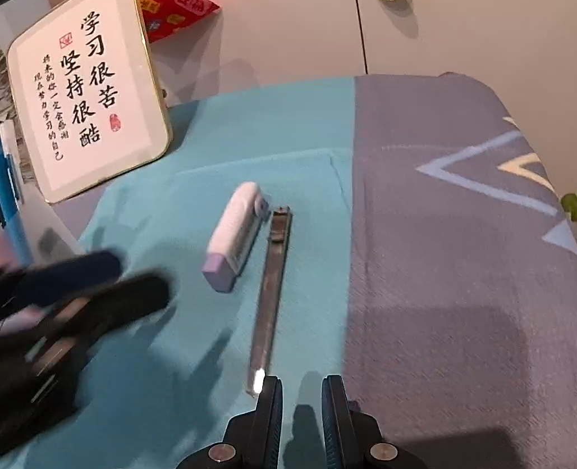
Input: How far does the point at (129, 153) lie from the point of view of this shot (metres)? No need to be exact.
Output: 0.35 metres
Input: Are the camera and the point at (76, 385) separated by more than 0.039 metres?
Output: yes
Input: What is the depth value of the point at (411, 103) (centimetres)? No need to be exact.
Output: 32 centimetres
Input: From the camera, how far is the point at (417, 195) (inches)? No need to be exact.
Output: 9 inches
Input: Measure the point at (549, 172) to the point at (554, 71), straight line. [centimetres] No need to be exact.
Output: 23 centimetres
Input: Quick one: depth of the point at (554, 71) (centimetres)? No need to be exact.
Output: 43 centimetres
